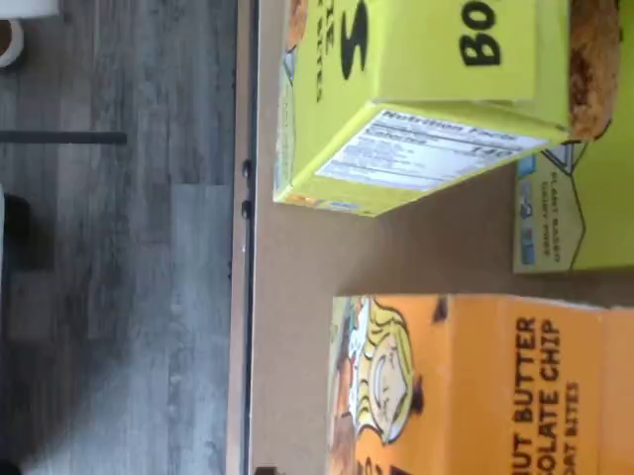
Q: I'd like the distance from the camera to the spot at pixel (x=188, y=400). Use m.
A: 0.949 m
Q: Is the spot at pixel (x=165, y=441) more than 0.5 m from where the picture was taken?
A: yes
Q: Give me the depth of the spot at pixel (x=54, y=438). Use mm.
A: 914 mm
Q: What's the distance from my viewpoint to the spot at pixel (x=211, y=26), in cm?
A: 100.7 cm
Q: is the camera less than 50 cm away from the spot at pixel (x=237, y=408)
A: no
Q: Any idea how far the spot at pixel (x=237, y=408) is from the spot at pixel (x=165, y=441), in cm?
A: 14.1 cm
